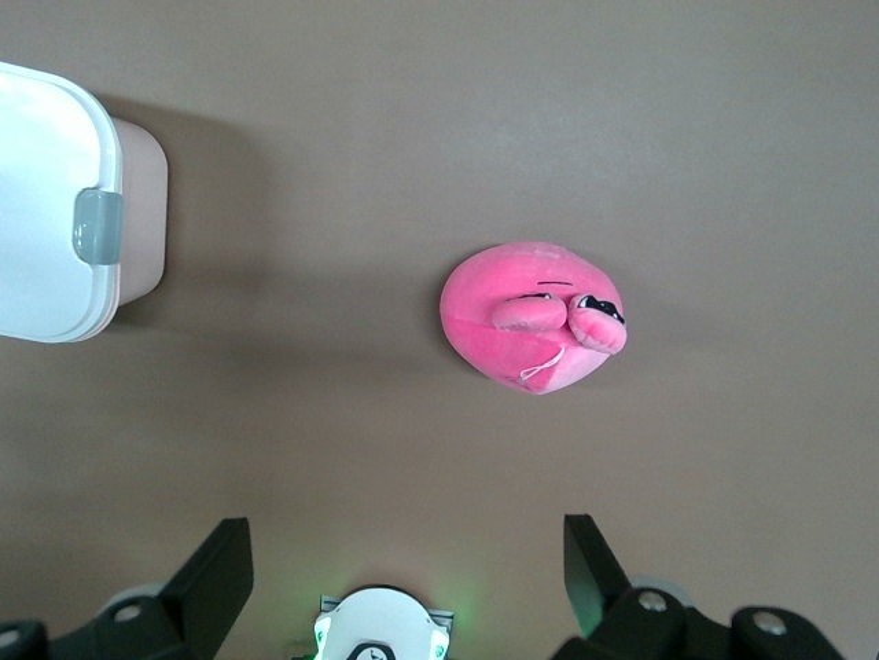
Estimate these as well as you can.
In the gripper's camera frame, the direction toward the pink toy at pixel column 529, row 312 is up.
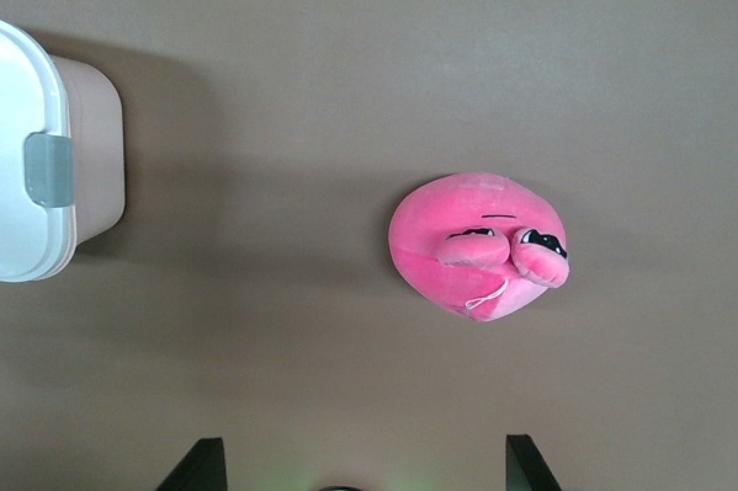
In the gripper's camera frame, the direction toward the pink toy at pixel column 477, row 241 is up.
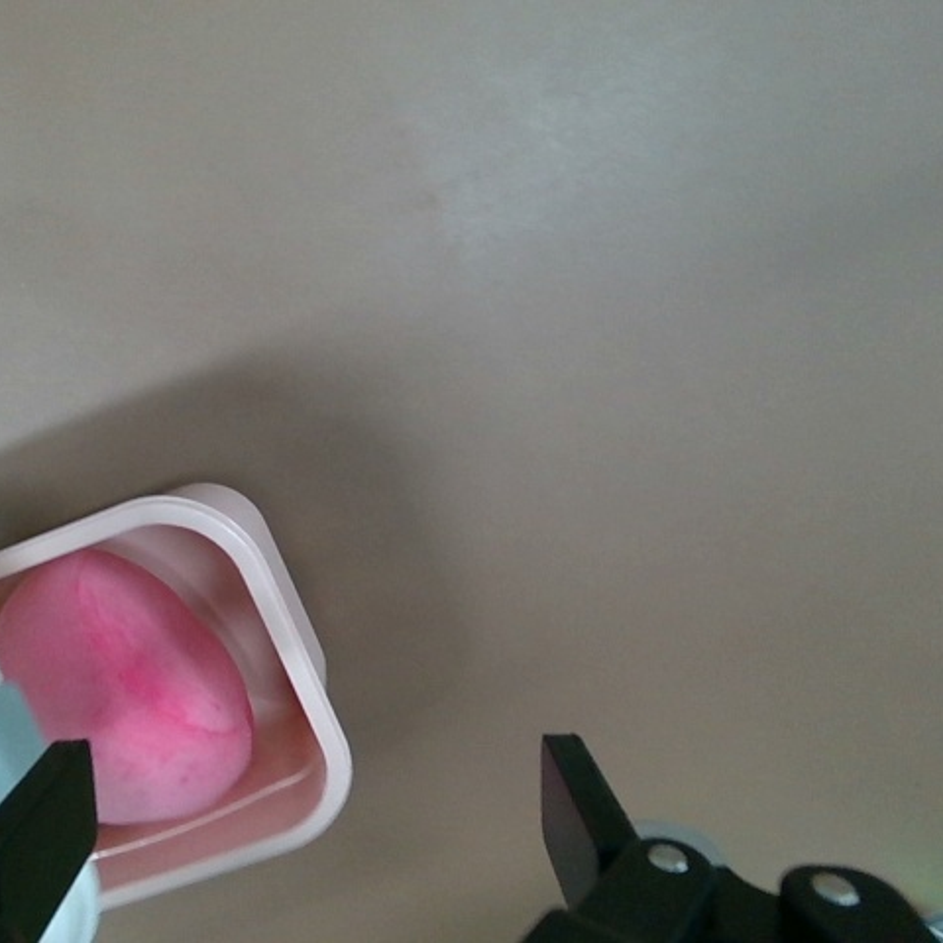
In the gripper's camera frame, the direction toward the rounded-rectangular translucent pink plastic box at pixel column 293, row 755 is down.
